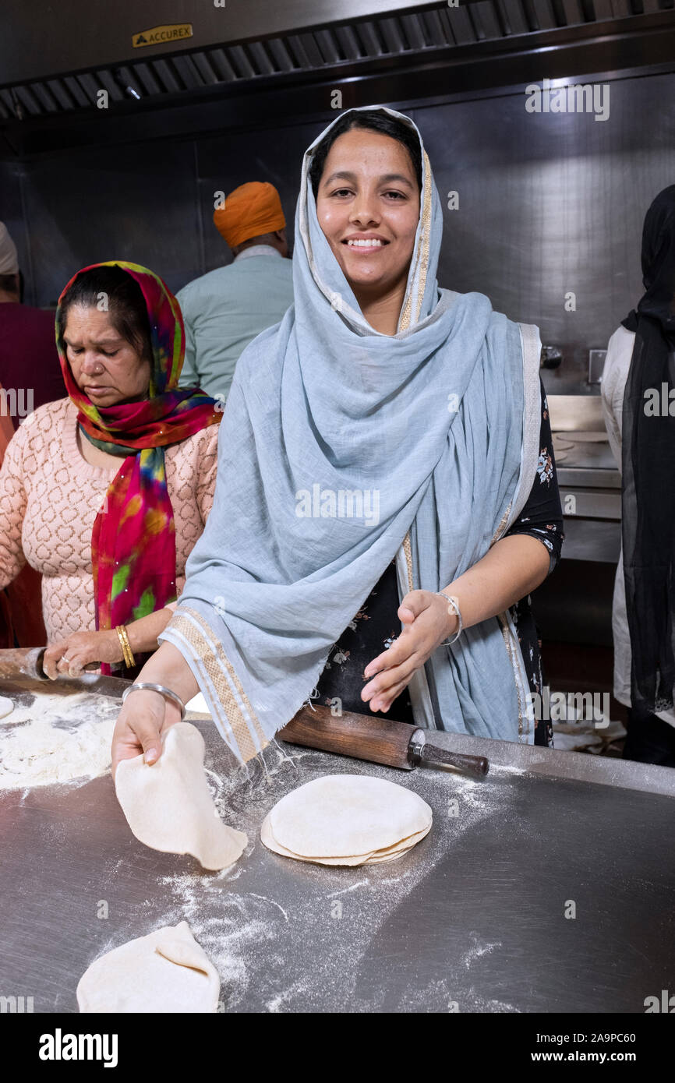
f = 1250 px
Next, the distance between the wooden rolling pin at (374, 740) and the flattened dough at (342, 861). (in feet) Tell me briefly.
I get 0.7 feet.

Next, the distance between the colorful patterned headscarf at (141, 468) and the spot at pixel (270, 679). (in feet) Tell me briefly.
I get 2.0 feet.

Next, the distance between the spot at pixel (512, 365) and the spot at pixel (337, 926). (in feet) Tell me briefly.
I get 2.6 feet.

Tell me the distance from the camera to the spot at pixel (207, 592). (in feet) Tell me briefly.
That's 5.4 feet.

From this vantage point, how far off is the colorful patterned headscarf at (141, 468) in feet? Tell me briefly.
Maybe 7.0 feet.

